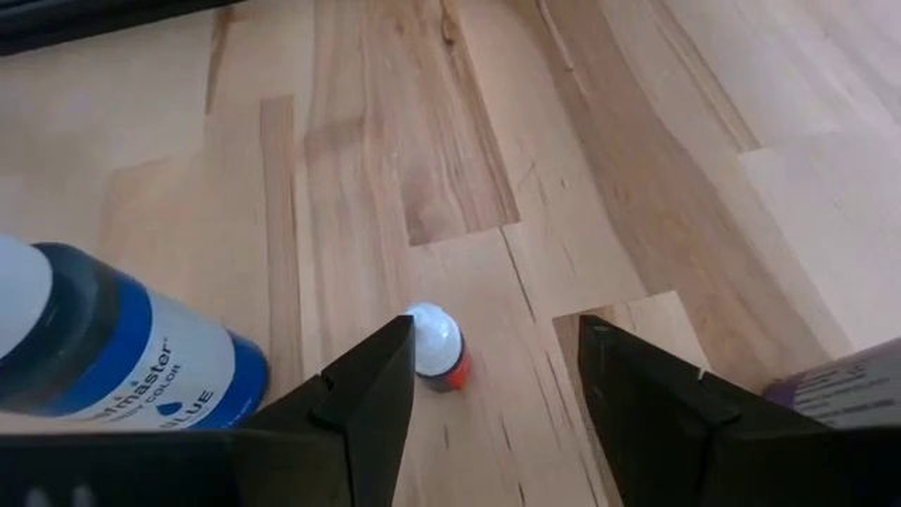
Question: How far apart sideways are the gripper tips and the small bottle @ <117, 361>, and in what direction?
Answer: 0.085 metres left

